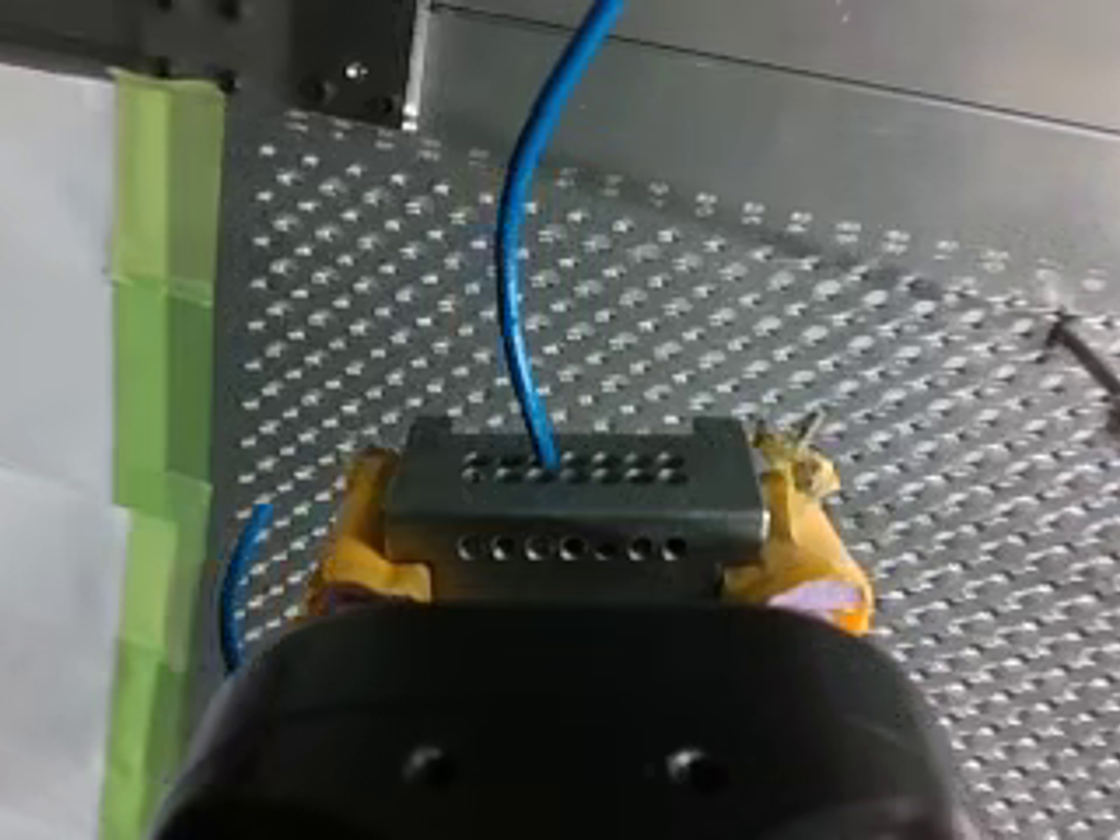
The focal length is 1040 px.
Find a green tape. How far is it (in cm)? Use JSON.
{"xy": [159, 264], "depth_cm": 48.5}
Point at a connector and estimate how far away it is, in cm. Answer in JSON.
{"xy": [575, 502], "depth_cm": 12.0}
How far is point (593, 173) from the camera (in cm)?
44.0
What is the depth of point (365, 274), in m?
0.472
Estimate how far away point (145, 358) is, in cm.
50.5
